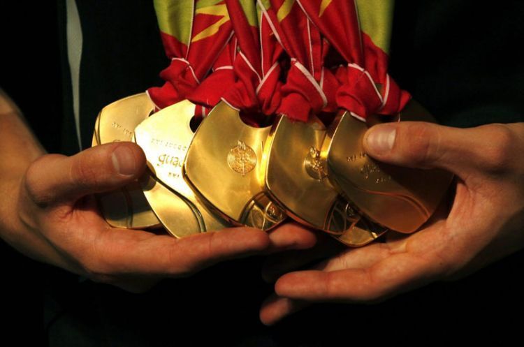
1. Determine whether point (17,5) is located at a distance greater than 12 in from the camera. Write 1 for yes and 0 for no.
1
2. how far away is the gold medal at (168,170) from the camera in this shot
14.6 in from the camera.
3. From this vantage point, how far off is point (1,289)?
Depth: 19.9 in.
4. Please estimate how far point (1,289) lies from the gold medal at (168,170).
Around 7.7 in.
5. If I'm looking through this camera, how far away is point (292,45)?
I'd estimate 14.5 in.
6. Are the camera and point (99,88) separated by more than 9.2 in? Write 1 for yes and 0 for no.
1
7. What's the as-the-crow-flies distance from point (292,45) to point (17,5)?
Approximately 7.1 in.
